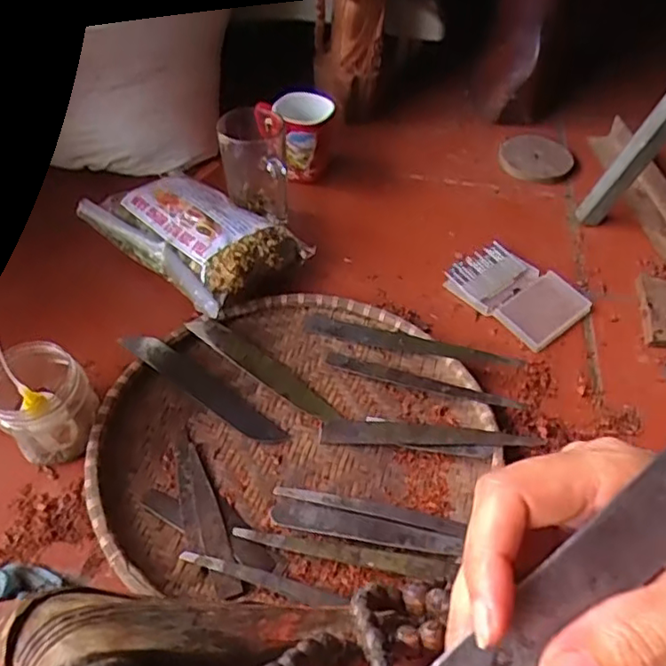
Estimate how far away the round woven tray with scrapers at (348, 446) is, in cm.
54.4
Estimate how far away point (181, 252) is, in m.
0.649
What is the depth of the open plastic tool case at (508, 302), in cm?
67.3
